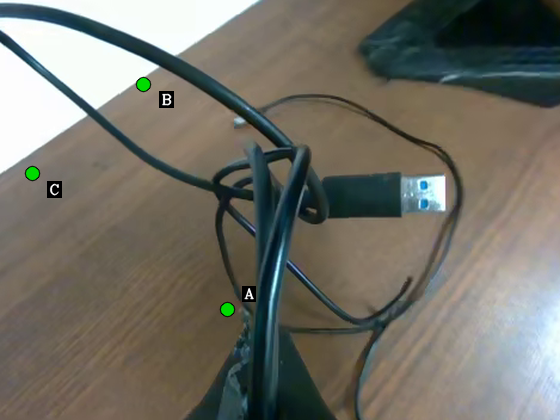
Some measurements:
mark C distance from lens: 394 mm
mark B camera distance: 463 mm
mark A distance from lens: 308 mm
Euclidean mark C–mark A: 258 mm
